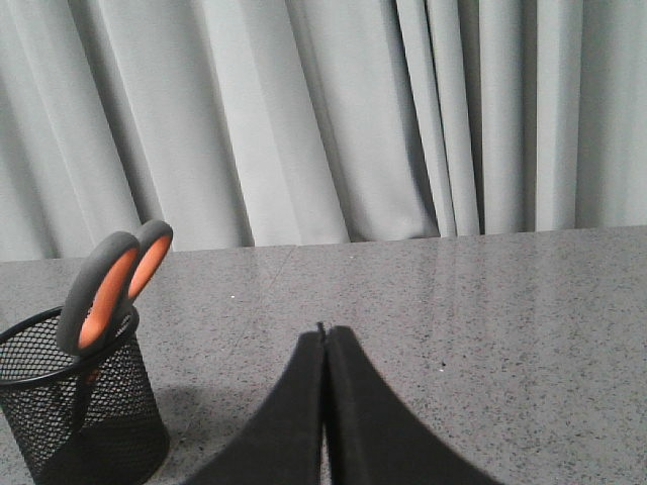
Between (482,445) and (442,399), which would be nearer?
(482,445)

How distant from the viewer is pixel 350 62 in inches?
23.22

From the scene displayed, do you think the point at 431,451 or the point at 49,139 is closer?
the point at 431,451

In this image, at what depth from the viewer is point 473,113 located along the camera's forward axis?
23.29 inches

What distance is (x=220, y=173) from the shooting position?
661 millimetres

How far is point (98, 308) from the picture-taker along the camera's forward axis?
241 mm

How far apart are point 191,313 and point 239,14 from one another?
335 millimetres

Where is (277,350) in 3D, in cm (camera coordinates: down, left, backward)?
(10.1, 4.3, -42.5)

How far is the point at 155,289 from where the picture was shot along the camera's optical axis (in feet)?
1.886

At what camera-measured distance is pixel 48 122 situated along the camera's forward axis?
678 mm

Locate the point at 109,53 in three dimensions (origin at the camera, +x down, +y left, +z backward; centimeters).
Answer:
(-22.4, 27.3, -62.5)

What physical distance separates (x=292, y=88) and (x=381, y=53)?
11.0 cm

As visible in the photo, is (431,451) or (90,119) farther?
(90,119)

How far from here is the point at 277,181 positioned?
0.627 m

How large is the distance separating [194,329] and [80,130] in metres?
0.333

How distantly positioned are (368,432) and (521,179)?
0.586m

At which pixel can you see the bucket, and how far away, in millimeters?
(81, 418), 275 millimeters

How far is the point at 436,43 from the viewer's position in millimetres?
553
